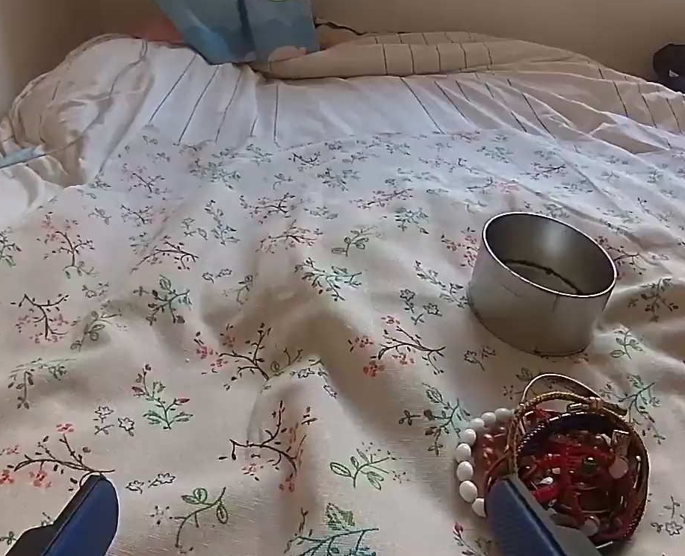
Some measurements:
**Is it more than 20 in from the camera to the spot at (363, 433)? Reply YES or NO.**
NO

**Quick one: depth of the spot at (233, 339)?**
30.6 cm

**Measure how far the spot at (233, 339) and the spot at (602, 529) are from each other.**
25.2 cm

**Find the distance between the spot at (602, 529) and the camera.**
16.0 cm

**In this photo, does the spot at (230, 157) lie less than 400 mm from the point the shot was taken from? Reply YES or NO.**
NO

